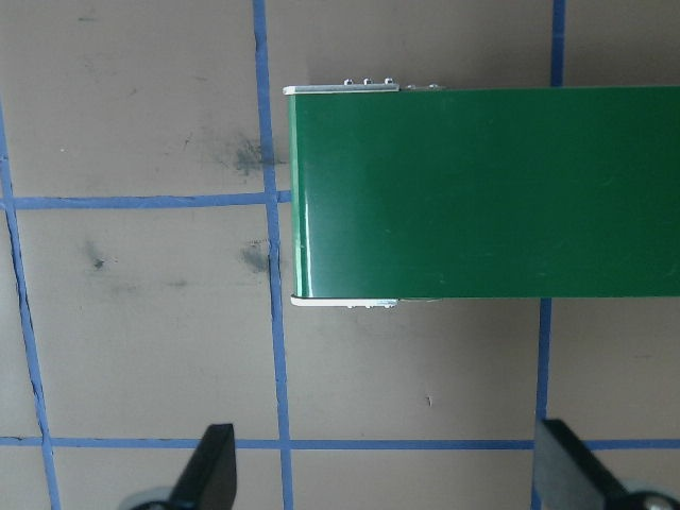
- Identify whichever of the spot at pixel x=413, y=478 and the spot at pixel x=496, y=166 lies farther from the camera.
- The spot at pixel x=413, y=478.
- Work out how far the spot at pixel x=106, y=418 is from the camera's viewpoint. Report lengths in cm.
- Roughly 48.1cm.
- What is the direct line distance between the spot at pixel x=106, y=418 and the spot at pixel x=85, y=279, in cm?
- Roughly 13.9cm.
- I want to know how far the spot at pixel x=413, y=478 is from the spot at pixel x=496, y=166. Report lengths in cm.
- Roughly 30.9cm.
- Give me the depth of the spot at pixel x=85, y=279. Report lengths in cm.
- Roughly 45.7cm.
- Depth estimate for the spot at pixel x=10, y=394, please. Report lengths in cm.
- Roughly 48.3cm.
